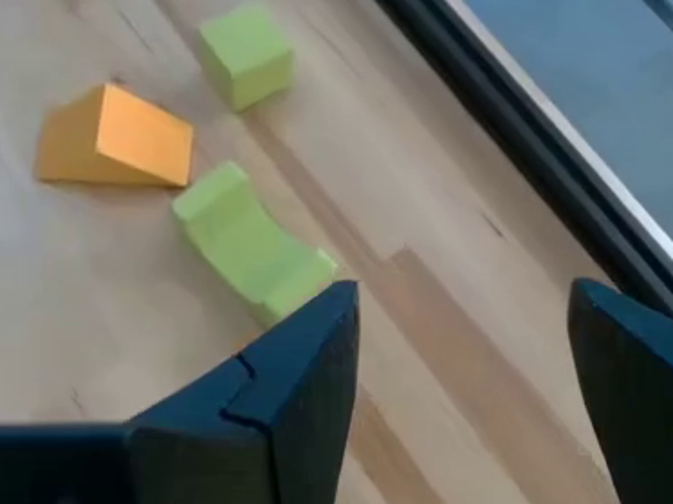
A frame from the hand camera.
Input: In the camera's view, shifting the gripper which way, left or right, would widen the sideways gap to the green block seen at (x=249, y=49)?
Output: Right.
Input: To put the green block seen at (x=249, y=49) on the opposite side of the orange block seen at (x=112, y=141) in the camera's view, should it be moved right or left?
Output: Left.
